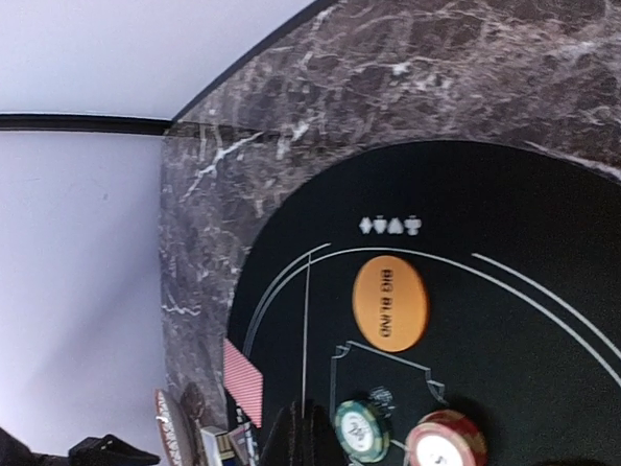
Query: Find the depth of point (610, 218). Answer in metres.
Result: Approximately 0.090 metres
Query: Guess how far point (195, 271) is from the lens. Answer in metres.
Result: Approximately 0.461 metres
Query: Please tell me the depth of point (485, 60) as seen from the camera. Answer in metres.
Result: Approximately 0.128 metres
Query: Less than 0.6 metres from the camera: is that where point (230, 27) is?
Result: Yes
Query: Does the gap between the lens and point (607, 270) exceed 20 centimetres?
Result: No
